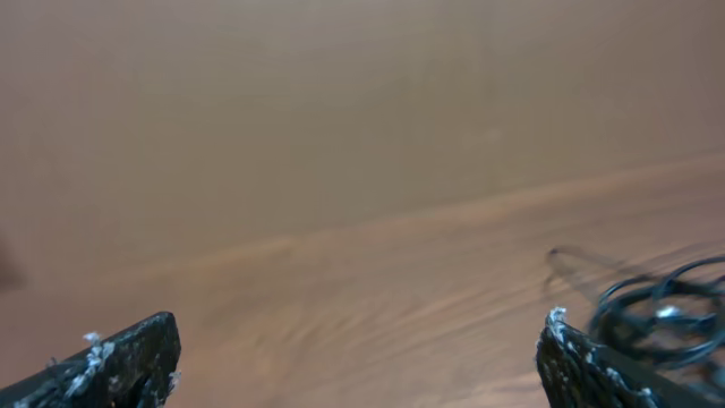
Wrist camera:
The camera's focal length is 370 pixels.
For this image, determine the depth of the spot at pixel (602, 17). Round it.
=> 58 cm, roughly.
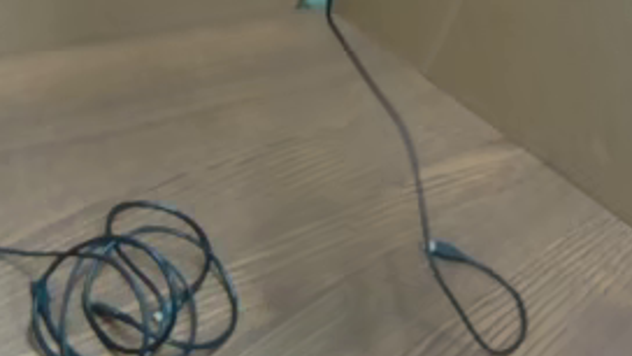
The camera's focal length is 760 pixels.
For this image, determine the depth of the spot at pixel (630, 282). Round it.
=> 92 cm, roughly.
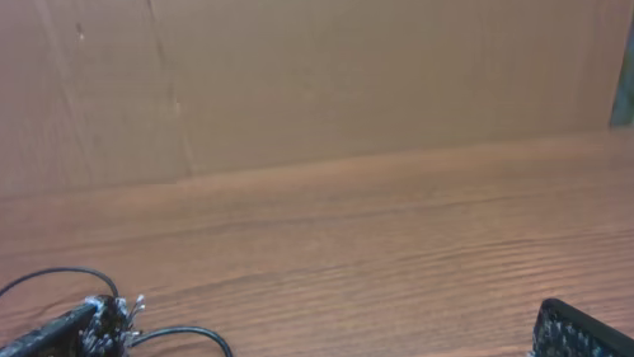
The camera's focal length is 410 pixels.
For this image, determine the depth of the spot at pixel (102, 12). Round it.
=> 54 cm, roughly.
